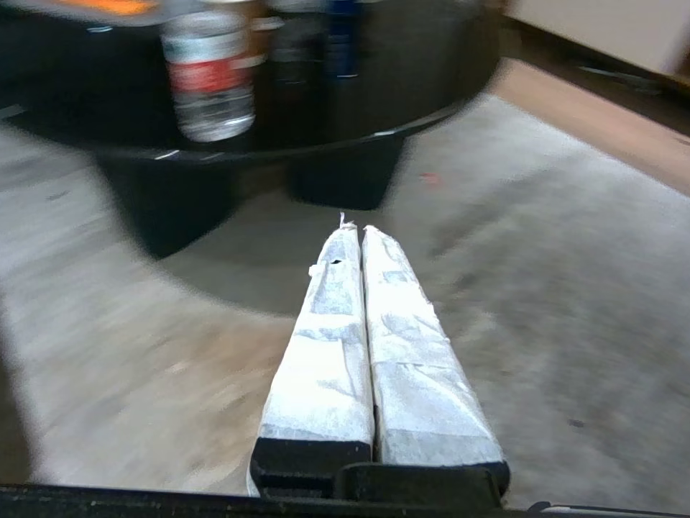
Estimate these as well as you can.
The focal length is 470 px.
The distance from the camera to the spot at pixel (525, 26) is 72 inches.
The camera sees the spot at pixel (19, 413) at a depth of 28 inches.
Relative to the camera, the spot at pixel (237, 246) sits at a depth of 39 inches.
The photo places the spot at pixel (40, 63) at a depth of 25 inches.
